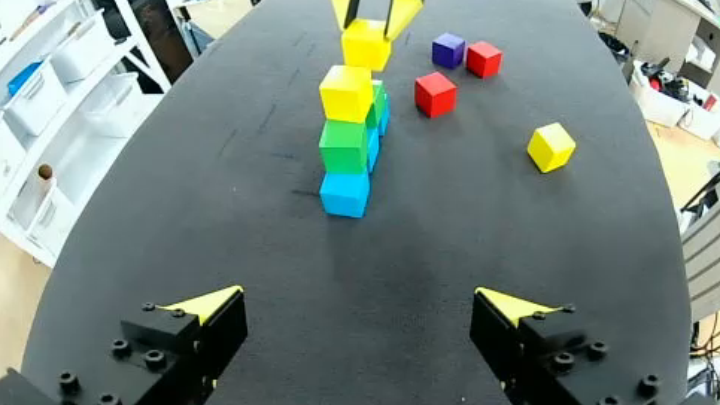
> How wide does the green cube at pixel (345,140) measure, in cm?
~3.3 centimetres
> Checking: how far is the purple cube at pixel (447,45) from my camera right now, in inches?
~13.2 inches
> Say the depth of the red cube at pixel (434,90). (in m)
~0.290 metres
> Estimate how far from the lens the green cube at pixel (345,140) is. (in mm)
~219 millimetres
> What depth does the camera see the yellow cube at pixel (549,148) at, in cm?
~23.5 centimetres
